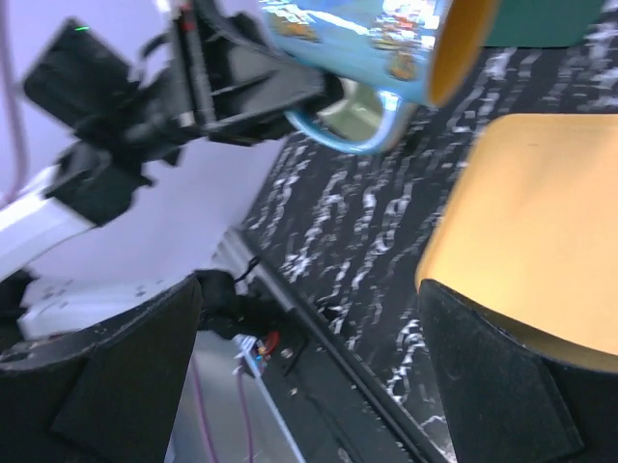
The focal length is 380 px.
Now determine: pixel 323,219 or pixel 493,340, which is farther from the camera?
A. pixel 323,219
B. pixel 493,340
A.
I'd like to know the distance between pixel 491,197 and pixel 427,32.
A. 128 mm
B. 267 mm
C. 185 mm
B.
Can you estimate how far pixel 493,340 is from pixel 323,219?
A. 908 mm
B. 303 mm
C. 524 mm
C.
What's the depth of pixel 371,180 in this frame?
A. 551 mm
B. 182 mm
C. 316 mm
A.
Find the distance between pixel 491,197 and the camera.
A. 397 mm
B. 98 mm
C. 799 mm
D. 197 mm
A.
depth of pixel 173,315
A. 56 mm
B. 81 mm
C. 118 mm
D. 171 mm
C.
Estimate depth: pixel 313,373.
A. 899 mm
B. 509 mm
B.
